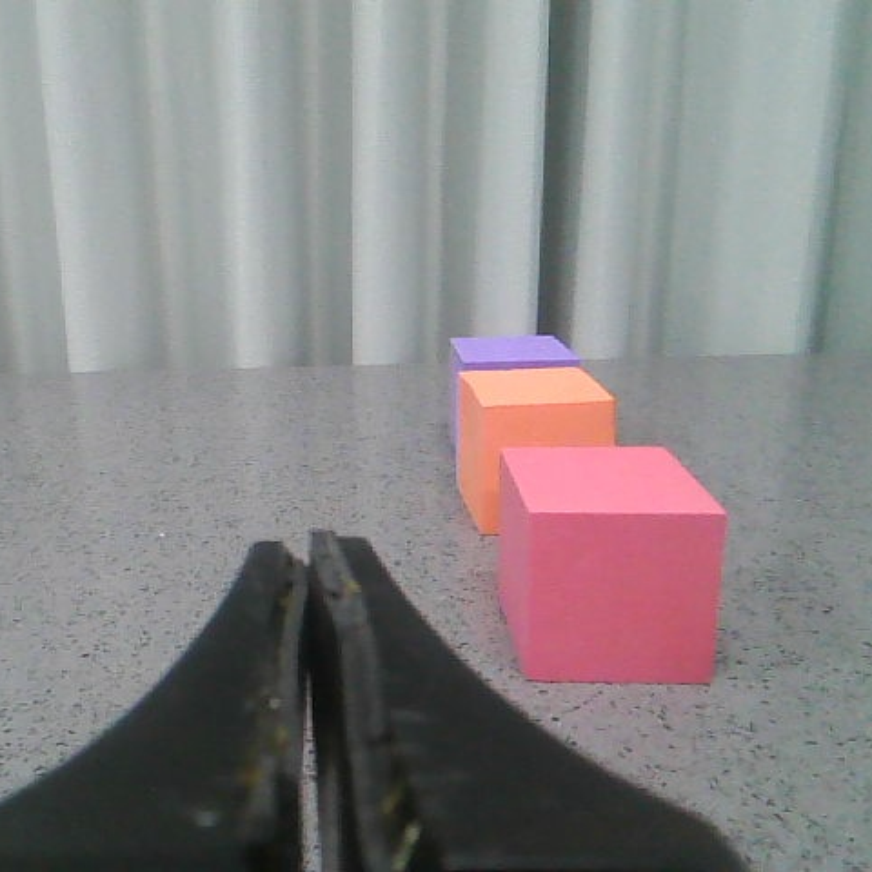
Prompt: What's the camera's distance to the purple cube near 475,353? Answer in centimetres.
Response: 49.1 cm.

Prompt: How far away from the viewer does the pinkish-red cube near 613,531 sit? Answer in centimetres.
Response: 27.8 cm.

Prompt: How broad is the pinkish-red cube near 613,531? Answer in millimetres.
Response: 74 mm.

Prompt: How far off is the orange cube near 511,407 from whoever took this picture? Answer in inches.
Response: 15.3 in.

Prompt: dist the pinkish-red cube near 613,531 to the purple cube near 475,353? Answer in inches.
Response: 8.7 in.

